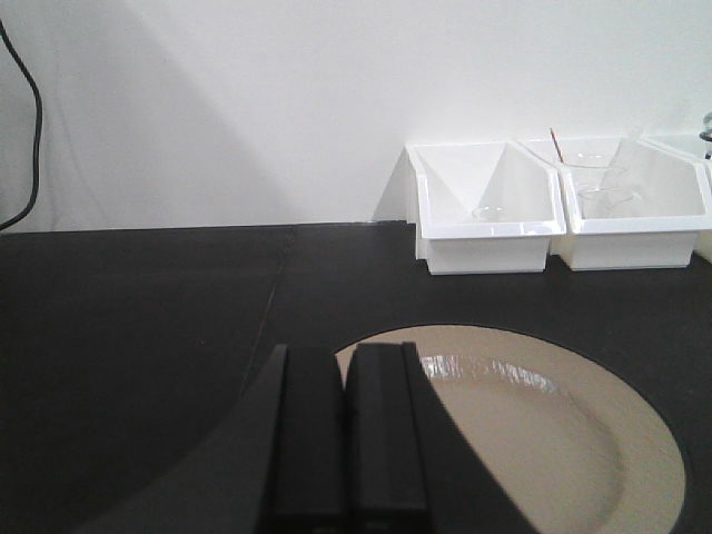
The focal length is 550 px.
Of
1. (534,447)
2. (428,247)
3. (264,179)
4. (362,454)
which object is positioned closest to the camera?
(362,454)

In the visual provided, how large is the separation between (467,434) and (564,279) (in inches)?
12.73

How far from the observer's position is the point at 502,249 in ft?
2.026

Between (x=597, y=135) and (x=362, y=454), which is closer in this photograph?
(x=362, y=454)

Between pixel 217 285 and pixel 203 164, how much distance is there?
0.248 m

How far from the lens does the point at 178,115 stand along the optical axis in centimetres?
79.4

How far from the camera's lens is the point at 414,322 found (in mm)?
541

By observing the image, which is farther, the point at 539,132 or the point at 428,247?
the point at 539,132

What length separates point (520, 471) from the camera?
0.317 meters

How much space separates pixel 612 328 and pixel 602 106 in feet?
1.282

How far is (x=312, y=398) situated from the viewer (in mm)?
97

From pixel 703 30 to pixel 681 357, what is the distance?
503 millimetres

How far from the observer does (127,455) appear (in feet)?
1.274

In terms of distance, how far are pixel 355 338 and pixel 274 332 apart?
0.081 metres

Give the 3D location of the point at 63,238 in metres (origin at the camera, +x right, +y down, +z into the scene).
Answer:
(-0.416, -0.007, 0.828)

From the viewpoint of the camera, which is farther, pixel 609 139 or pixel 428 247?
pixel 609 139

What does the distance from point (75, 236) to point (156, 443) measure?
537mm

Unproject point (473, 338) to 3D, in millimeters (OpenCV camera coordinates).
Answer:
(99, 73, 418)

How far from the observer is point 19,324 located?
58.0cm

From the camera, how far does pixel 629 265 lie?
0.625 m

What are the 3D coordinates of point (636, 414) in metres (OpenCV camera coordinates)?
(0.176, 0.103, 0.333)

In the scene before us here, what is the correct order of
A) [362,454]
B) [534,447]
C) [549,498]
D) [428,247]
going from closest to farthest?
1. [362,454]
2. [549,498]
3. [534,447]
4. [428,247]

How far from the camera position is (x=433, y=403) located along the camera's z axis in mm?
95
